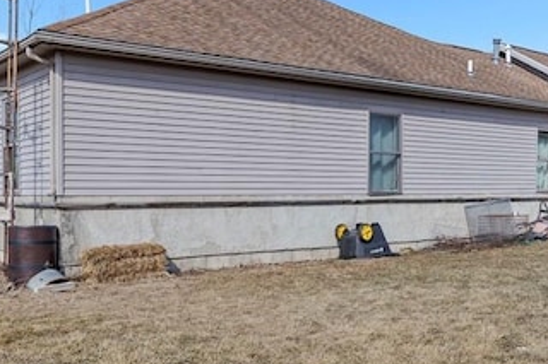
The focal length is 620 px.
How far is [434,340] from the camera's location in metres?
4.98

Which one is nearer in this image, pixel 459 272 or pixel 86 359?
pixel 86 359

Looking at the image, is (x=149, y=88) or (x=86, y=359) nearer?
(x=86, y=359)

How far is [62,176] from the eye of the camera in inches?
350

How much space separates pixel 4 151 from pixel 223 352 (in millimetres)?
7235

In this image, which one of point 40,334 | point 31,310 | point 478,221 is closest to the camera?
point 40,334

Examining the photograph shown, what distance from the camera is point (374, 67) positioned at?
39.6 feet

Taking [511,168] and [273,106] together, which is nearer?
[273,106]

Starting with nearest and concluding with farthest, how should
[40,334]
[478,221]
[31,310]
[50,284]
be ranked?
[40,334]
[31,310]
[50,284]
[478,221]

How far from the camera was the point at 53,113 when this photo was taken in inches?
352

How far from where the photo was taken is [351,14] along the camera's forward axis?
15.7 metres

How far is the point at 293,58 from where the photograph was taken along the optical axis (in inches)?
429

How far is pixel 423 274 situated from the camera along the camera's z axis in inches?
351

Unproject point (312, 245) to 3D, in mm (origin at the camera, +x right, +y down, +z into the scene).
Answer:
(715, 1154, 11173)

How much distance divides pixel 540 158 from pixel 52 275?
39.5 feet

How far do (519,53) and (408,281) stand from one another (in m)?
12.8

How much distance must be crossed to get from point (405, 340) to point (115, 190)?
5577mm

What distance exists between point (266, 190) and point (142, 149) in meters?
2.27

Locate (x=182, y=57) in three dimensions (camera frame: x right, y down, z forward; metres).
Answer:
(-1.35, -1.87, 9.52)

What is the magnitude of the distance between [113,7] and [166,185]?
10.4ft

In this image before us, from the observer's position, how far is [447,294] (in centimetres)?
712

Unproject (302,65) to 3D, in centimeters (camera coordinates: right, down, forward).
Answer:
(51, -200, 1076)

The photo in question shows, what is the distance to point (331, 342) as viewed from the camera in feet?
16.4
